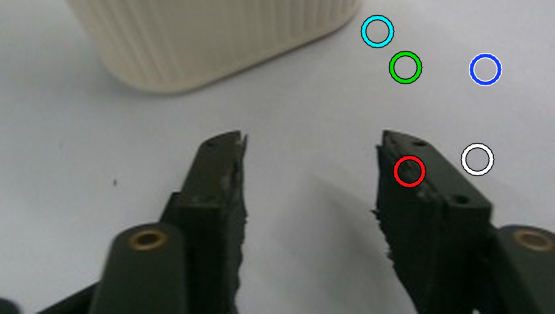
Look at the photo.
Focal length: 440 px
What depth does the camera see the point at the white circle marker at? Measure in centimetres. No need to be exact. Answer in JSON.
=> {"result_cm": 13}
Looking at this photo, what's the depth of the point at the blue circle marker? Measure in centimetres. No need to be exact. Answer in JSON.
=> {"result_cm": 14}
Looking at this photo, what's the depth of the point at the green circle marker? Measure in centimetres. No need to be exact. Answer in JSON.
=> {"result_cm": 15}
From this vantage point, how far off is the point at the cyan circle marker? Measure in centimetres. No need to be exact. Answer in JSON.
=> {"result_cm": 15}
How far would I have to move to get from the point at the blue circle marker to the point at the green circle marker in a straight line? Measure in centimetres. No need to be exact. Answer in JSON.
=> {"result_cm": 3}
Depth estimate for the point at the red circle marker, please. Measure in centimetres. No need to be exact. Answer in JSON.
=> {"result_cm": 8}
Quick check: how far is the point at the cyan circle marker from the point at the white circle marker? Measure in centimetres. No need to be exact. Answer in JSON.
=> {"result_cm": 6}
